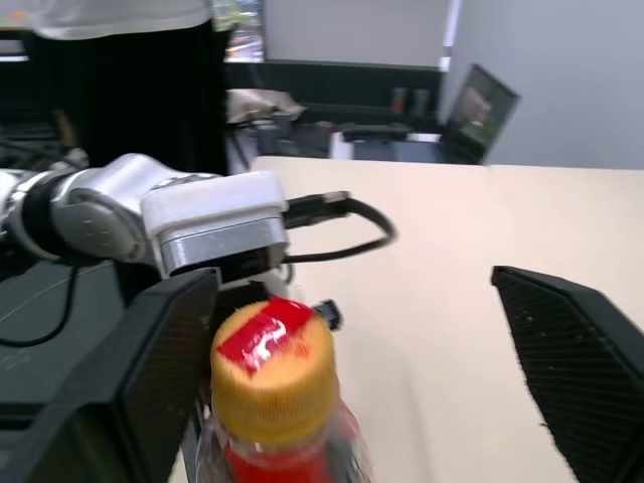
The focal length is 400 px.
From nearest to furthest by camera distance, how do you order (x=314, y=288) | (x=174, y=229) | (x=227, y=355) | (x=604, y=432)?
1. (x=604, y=432)
2. (x=227, y=355)
3. (x=174, y=229)
4. (x=314, y=288)

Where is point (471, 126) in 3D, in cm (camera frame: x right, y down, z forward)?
(37.5, -27.8, 96.1)

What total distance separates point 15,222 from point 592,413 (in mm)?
318

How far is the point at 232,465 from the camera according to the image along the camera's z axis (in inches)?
3.72

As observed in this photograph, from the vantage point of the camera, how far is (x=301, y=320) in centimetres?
9.5

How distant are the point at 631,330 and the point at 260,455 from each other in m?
0.077

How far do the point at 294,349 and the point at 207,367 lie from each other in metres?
0.020

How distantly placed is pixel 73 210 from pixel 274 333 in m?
0.204

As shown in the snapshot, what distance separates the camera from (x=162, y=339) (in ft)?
0.221

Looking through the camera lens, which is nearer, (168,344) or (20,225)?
(168,344)

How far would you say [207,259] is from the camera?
0.120 m

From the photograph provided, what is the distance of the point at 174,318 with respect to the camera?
0.072 meters

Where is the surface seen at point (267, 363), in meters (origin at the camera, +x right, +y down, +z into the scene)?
(-0.011, 0.026, 0.084)

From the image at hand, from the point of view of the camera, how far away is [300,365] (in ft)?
0.278

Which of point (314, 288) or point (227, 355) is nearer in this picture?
point (227, 355)

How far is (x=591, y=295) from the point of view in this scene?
0.244 ft

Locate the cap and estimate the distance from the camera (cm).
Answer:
(273,371), 8.3 cm

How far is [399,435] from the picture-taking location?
266mm
